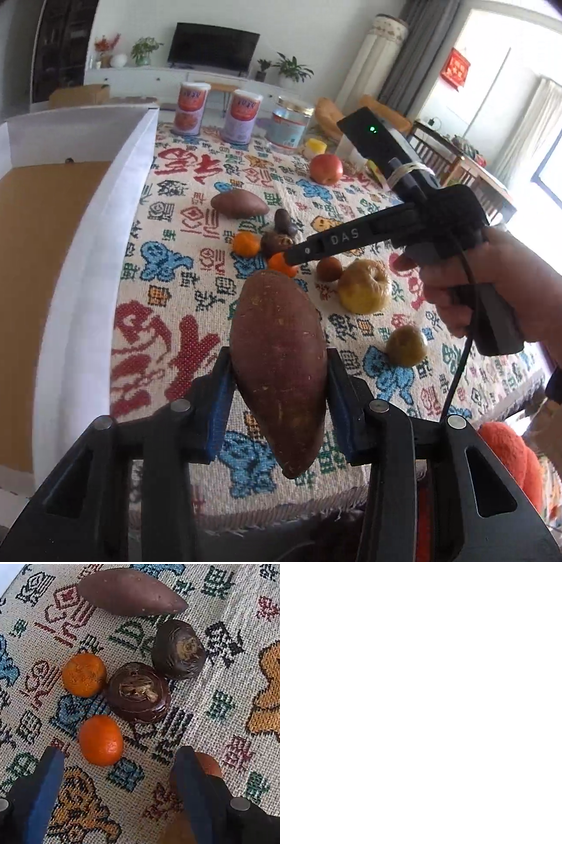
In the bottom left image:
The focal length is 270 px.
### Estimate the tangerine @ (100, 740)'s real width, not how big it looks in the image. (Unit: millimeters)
28

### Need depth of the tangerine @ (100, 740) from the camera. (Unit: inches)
6.4

